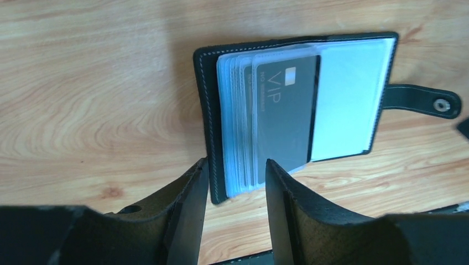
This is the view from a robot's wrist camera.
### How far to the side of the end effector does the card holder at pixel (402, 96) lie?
Right by 137 mm

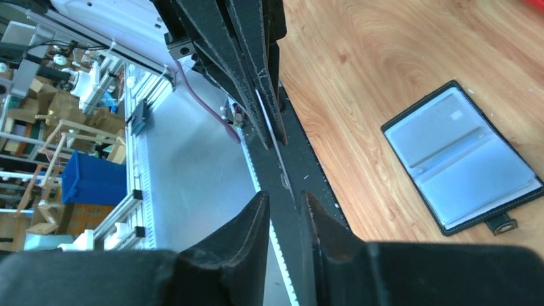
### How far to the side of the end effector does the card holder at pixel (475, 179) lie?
Right by 208 mm

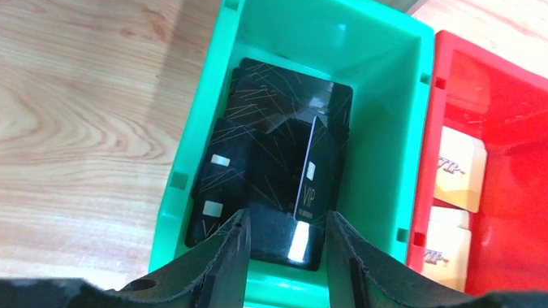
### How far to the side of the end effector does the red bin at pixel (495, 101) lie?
Right by 148 mm

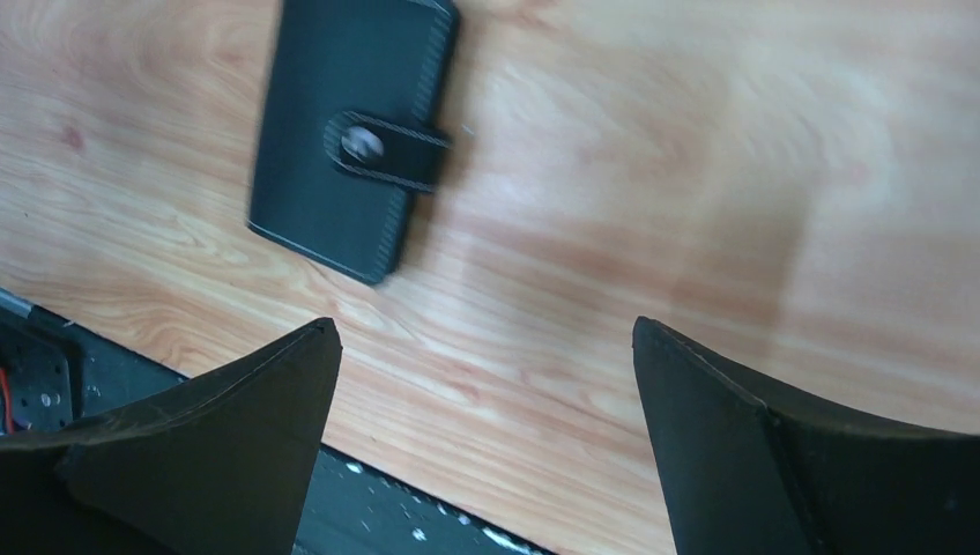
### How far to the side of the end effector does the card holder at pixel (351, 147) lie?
Left by 36 mm

